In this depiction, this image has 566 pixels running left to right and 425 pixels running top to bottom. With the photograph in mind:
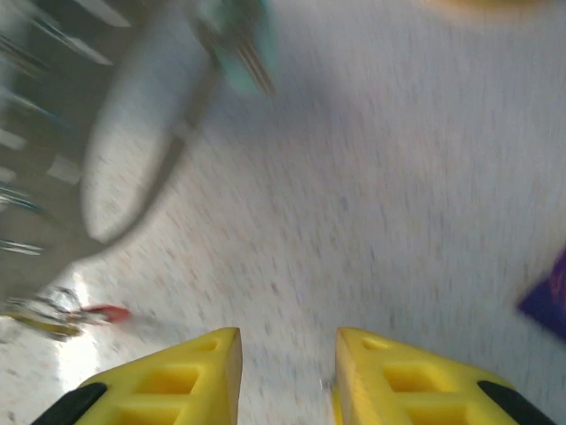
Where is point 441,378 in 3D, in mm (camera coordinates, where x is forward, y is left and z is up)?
(65, -30, -31)

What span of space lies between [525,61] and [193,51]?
0.280 meters

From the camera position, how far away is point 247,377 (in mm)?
197

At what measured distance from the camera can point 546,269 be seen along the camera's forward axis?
0.224 metres

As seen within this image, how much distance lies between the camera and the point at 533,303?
207 millimetres

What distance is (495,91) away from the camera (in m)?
0.282

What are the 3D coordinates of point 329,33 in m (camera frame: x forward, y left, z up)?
(0.306, -0.040, 0.156)

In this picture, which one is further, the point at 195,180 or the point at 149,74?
the point at 149,74

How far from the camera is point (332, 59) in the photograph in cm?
29.4

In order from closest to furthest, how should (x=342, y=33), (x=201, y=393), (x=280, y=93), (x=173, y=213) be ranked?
(x=201, y=393) → (x=173, y=213) → (x=280, y=93) → (x=342, y=33)

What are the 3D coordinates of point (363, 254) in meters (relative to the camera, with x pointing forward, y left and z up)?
(0.227, -0.052, -0.027)

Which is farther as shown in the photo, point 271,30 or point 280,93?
point 271,30

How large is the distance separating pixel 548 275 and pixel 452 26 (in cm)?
22.7

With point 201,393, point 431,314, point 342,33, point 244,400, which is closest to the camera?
point 201,393

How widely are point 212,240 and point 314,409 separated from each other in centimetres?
11.6

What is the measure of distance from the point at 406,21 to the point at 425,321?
0.845 ft

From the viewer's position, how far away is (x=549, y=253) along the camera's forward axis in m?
0.229

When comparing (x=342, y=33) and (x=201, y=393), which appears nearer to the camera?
(x=201, y=393)

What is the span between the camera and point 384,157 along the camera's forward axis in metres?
0.256

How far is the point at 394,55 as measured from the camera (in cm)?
29.6

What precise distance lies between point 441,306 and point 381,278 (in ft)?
0.130

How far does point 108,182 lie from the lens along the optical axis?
24.5 centimetres

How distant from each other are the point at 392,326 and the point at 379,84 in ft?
0.612
